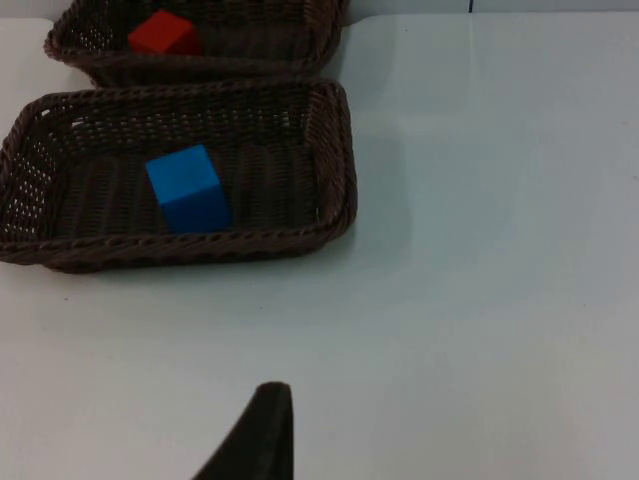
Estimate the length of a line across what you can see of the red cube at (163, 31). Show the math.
Physical size ≈ 6.3 cm
Opposite edges: (133, 31), (197, 33)
Apparent size = √((197 - 133)² + (33 - 31)²) = 64 px
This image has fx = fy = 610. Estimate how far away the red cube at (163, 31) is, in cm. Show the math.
Depth = focal length · physical size / apparent size = 610 · 6.3 / 64 = 60.0 cm
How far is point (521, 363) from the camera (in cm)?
42.6
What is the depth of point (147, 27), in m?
0.615
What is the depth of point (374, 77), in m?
0.650
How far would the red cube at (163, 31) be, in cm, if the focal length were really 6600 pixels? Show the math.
Depth = focal length · physical size / apparent size = 6600 · 6.3 / 64 = 649.7 cm
